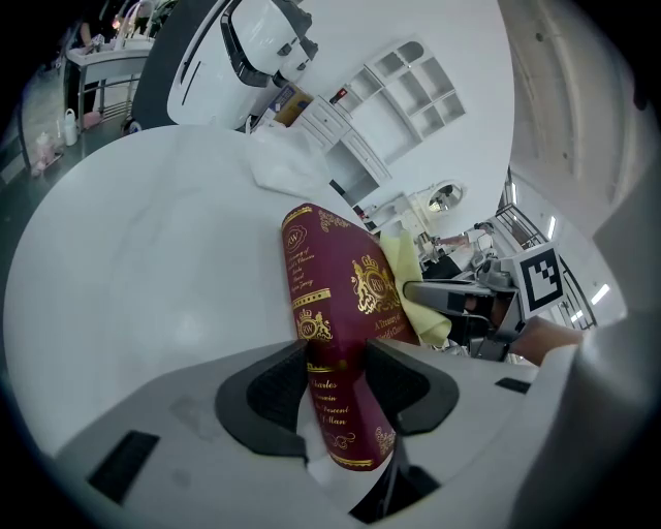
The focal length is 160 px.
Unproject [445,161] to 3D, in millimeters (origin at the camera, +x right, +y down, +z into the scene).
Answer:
(1432, -1312, 1529)

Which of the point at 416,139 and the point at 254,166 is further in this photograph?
the point at 416,139

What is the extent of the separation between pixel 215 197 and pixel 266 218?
55 mm

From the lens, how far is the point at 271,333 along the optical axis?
11.0 centimetres

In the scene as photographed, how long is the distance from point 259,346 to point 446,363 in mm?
118

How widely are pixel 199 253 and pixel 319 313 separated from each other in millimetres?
98

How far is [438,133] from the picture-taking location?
4.167 feet

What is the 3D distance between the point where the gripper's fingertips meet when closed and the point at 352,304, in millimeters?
25

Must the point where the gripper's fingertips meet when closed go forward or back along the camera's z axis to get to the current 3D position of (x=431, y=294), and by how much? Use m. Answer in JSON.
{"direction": "forward", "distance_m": 0.057}

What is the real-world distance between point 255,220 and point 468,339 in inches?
11.83

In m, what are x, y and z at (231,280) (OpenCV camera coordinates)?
(-0.076, 0.012, 0.105)

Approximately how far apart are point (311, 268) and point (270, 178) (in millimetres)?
131

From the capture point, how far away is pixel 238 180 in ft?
0.47

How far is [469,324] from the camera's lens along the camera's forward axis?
163 mm

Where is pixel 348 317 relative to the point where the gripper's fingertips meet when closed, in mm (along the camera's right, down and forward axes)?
(3, -14, 1)

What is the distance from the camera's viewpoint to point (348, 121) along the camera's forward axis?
3.370ft

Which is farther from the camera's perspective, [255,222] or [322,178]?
[322,178]

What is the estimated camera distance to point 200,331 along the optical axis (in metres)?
0.08

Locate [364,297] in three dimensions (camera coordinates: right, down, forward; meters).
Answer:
(0.027, 0.029, 0.136)

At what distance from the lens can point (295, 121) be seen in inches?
40.71

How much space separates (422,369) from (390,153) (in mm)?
2157

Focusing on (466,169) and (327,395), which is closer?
(327,395)

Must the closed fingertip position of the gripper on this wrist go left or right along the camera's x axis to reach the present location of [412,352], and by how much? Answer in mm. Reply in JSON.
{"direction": "right", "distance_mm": 38}

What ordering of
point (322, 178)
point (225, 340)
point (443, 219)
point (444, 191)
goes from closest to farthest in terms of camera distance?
point (225, 340), point (322, 178), point (444, 191), point (443, 219)

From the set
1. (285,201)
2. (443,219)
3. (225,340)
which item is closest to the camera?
(225,340)

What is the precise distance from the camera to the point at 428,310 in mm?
175

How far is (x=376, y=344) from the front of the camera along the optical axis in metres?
0.10
